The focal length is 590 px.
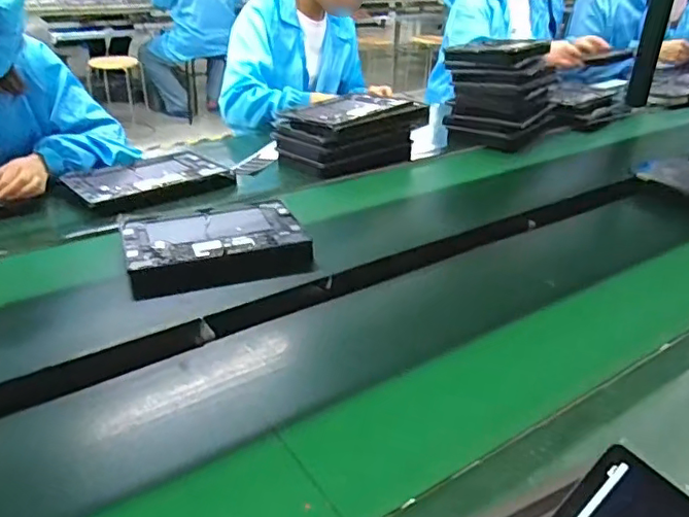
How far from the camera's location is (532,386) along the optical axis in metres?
0.627

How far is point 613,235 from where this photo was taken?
1.569 meters

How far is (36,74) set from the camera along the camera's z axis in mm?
1116

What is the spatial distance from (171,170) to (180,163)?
35 mm

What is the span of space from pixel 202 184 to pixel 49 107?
0.356 metres

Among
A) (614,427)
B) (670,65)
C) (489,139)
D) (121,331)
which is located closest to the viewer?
(614,427)

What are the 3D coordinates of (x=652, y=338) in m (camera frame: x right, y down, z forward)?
(0.368, 0.095, 0.702)

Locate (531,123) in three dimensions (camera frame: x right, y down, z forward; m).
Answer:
(0.430, -0.311, 1.352)

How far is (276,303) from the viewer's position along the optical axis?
761 mm

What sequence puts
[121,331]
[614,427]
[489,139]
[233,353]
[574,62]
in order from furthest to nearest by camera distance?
[574,62] > [489,139] > [121,331] > [233,353] > [614,427]

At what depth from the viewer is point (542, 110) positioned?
1.382m

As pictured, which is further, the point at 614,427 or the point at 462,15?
the point at 462,15

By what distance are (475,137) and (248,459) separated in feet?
3.439

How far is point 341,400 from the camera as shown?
2.008 ft

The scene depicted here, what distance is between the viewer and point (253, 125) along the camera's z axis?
1.484 m

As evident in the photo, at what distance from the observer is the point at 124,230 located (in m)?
0.879

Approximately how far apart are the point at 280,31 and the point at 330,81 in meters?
0.250

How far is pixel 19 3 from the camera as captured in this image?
91.4 cm

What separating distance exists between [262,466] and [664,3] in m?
1.624

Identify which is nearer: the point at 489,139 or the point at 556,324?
the point at 556,324

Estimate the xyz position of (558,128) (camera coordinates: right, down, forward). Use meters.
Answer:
(0.541, -0.329, 1.489)

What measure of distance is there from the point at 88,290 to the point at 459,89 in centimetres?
92.1

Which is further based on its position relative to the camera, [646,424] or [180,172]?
[180,172]
